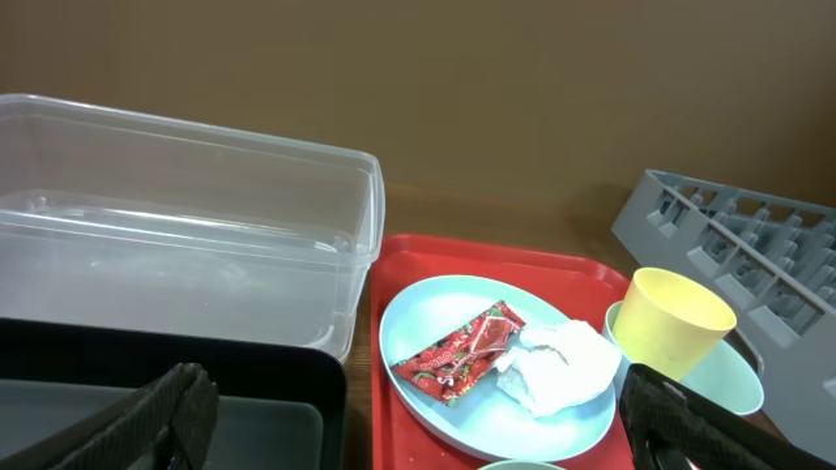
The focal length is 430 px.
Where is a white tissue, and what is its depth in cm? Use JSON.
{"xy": [555, 371], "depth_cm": 30.5}
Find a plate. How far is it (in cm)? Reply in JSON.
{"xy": [486, 426], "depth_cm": 29.0}
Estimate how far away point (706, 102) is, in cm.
61.1
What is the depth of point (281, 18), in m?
0.504
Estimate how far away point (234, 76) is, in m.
0.531
